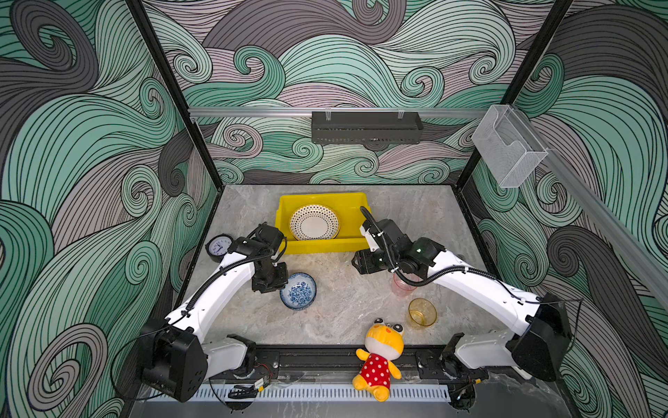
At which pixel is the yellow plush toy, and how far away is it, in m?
(384, 342), 0.722 m
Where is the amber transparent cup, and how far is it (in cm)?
(422, 313), 83.8 cm
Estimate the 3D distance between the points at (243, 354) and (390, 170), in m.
0.948
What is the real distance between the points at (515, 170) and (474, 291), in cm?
52.0
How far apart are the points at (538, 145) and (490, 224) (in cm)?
38.1
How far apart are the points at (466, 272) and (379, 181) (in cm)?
81.5
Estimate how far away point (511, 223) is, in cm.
94.0
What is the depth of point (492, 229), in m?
1.044
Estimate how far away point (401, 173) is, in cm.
122.6
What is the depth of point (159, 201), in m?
0.846
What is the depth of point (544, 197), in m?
0.796
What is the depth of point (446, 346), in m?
0.683
